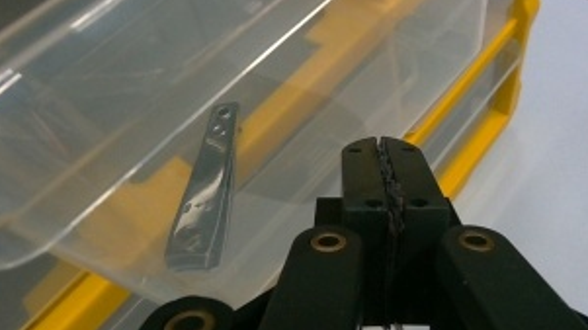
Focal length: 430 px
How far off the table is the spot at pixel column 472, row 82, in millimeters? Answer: 110 mm
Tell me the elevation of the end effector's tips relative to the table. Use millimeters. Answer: 218 mm
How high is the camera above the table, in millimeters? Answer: 317 mm
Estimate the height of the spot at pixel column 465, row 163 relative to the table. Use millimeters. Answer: 23 mm
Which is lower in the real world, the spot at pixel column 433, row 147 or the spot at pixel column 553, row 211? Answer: the spot at pixel column 553, row 211
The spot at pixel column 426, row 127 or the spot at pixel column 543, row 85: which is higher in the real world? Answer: the spot at pixel column 426, row 127
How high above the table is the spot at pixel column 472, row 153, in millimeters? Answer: 23 mm
